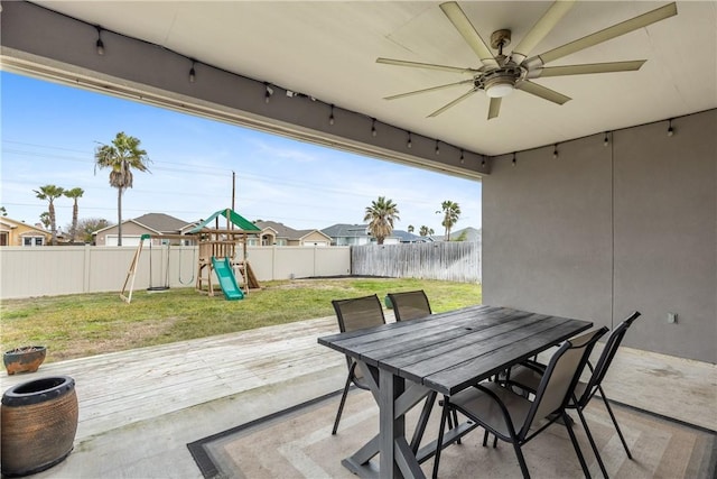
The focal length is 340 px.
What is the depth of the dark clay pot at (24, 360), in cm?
289.6
